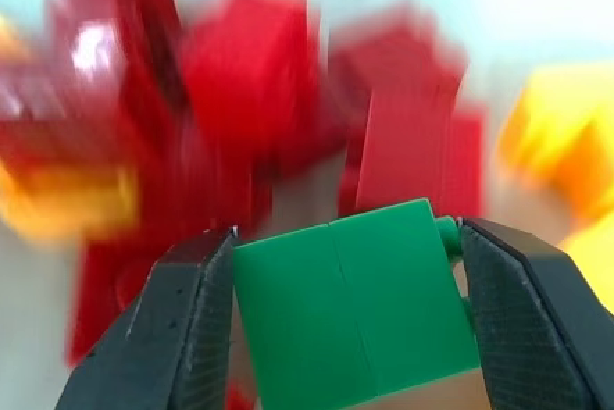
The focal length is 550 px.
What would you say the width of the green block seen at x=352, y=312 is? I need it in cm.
approx. 3.9cm
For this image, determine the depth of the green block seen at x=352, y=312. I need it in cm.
approx. 9.6cm
